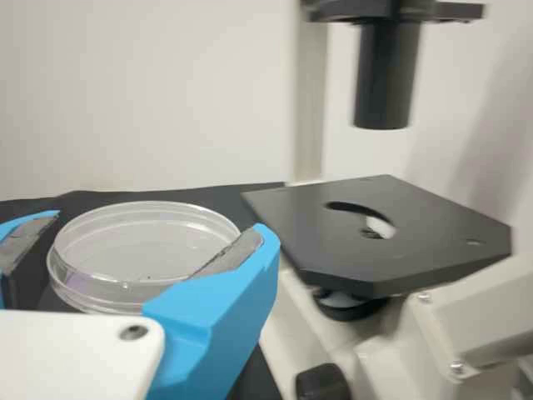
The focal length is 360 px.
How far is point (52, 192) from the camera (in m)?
0.925
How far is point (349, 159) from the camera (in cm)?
85.1
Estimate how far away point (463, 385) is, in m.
0.204
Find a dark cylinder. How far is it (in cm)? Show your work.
Position in the image: (389, 42)
Edge pixels: (358, 72), (413, 77)
Size in pixels = √((413 − 358)² + (77 − 72)²) = 55 px
Physical size ≈ 3.8 cm
Depth = focal length × physical size / size in pixels = 360 × 3.8 / 55 = 24.9 cm
